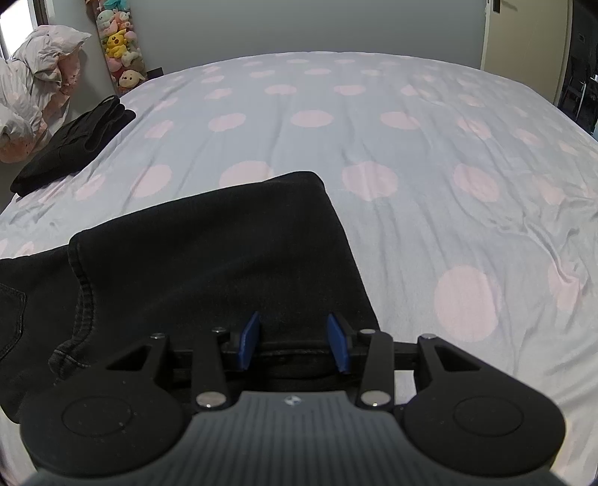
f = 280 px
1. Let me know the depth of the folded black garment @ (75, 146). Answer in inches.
Roughly 15.9 inches.
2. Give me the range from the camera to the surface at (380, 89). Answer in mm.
The surface at (380, 89) sits about 533 millimetres away.
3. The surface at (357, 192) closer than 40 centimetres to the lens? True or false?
True.
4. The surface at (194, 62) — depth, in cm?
Roughly 154.8 centimetres from the viewpoint.
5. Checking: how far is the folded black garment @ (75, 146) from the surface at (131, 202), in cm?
About 26.0 centimetres apart.
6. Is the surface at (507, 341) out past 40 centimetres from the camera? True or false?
False.
